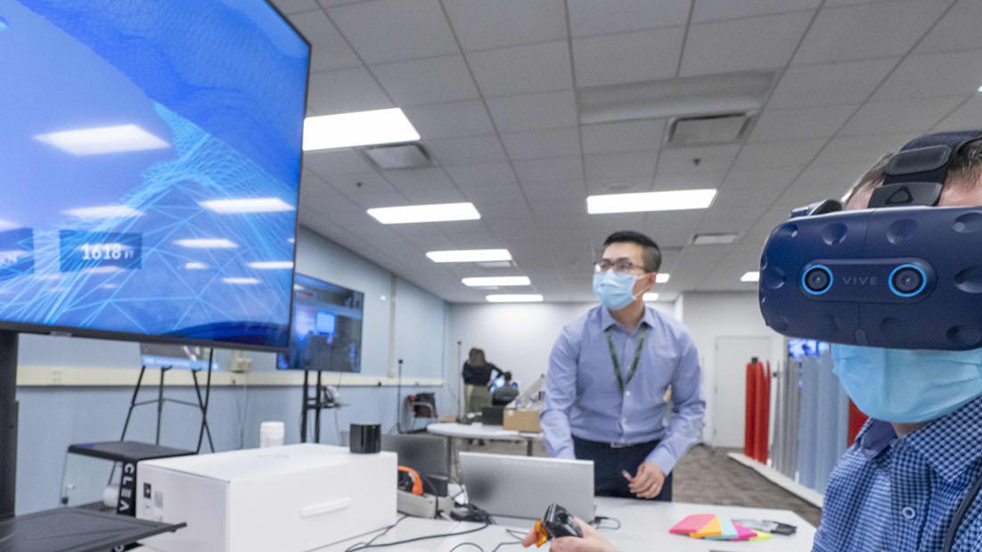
Q1. Determine whether the blue surgical face mask at pixel (912, 379) is positioned at a distance of less than 100 cm from the camera.
A1. yes

Q2. Quick check: how far is the white cardboard box at pixel (265, 502) from the vr headset at pixel (941, 261), in centimeters? Round it. Tell me briefly.
A2. It's about 68 cm.

Q3. Let me check the distance from pixel (928, 239) to the blue surgical face mask at pixel (912, 379). I need it in centimeters. Round it. Tell me briefly.
A3. About 12 cm, straight-line.

